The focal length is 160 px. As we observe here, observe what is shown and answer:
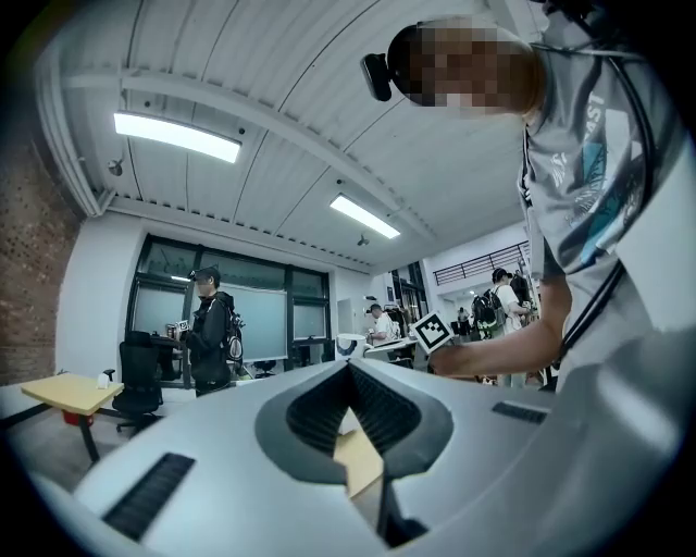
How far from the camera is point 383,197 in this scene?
71.68 inches

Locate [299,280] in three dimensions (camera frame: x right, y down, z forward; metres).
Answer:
(-1.076, -0.022, 3.441)

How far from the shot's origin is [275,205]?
2.036 m

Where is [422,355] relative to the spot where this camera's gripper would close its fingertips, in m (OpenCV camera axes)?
(0.131, 0.089, 0.175)

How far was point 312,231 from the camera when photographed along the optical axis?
272.8 cm

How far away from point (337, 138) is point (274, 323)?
2894 millimetres

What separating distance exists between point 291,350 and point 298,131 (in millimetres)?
3147

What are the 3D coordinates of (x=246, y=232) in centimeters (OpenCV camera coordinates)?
(-168.9, -80.1, 237.8)

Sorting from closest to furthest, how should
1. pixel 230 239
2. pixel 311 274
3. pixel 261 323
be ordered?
pixel 230 239 < pixel 261 323 < pixel 311 274

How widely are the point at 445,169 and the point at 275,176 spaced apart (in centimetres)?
203.0

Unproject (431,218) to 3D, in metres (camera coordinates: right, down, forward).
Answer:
(1.395, -1.083, 2.558)

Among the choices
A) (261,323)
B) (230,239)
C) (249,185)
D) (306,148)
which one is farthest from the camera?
(261,323)

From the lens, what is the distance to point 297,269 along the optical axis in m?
3.448

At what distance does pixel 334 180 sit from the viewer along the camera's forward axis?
1.774 m

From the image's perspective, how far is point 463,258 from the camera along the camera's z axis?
4680 millimetres

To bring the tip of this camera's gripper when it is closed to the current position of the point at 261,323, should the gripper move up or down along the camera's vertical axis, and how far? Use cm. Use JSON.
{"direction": "down", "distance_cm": 68.7}

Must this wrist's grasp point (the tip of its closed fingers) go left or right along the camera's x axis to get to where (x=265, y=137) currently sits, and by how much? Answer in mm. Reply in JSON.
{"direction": "left", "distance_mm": 794}

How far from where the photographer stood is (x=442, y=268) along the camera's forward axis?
510.3cm

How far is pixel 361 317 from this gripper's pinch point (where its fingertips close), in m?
3.164

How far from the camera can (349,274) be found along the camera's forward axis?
393.8cm

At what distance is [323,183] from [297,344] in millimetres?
2710

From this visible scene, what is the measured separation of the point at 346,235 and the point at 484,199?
97.22 inches

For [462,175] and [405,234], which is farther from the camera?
[405,234]

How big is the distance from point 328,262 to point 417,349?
330.2cm

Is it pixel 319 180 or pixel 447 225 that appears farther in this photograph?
pixel 447 225

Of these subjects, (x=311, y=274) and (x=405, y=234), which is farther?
(x=311, y=274)

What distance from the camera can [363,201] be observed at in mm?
2171
